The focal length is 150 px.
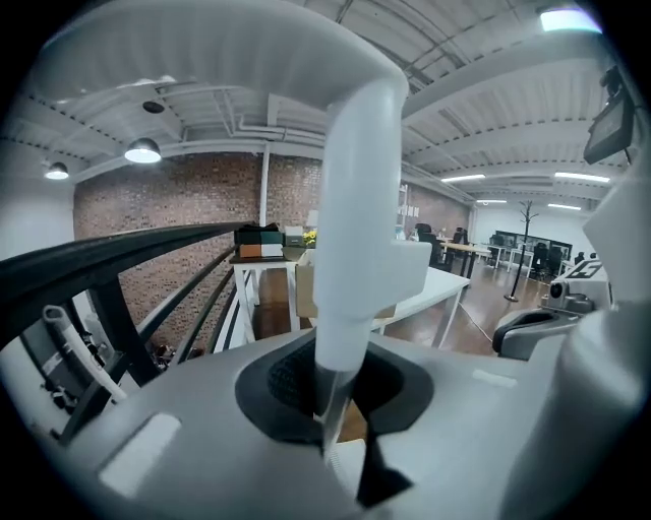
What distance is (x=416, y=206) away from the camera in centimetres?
408.1

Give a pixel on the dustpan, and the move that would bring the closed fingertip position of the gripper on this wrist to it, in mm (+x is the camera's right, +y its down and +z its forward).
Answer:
(356, 203), offset (3, -74, -56)

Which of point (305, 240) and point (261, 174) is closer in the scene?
point (305, 240)

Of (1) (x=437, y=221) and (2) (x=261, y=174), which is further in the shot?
(1) (x=437, y=221)

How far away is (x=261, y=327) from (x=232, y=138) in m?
3.25

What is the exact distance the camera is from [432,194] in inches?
165.98

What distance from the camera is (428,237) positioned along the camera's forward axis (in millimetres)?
2515

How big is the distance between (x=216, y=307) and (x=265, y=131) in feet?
11.18

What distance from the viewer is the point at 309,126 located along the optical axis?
2.42m

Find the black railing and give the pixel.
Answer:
(101, 266)

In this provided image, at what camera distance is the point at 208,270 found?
644 mm

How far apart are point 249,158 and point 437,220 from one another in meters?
5.69

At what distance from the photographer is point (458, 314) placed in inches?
64.86

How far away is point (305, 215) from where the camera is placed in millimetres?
3201

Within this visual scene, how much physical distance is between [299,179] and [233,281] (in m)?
2.43

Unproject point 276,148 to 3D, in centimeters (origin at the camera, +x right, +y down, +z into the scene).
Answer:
(-101.8, -220.5, 262.1)

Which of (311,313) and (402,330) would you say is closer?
(311,313)

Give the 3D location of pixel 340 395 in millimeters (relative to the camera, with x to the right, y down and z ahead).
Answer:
(8, 81, 72)

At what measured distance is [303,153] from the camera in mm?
2847
